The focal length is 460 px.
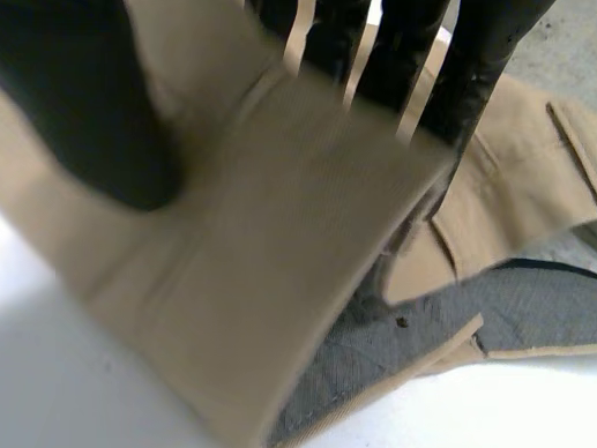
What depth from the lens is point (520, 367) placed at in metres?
0.397

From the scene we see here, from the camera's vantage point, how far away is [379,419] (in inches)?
12.78

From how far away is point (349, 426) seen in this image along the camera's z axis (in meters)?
0.313

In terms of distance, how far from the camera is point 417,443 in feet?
1.080

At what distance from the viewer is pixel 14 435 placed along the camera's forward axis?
0.783ft

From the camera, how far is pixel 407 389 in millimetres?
344

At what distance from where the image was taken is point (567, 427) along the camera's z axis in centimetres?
39.1

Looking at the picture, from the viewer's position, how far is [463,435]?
34.8 cm
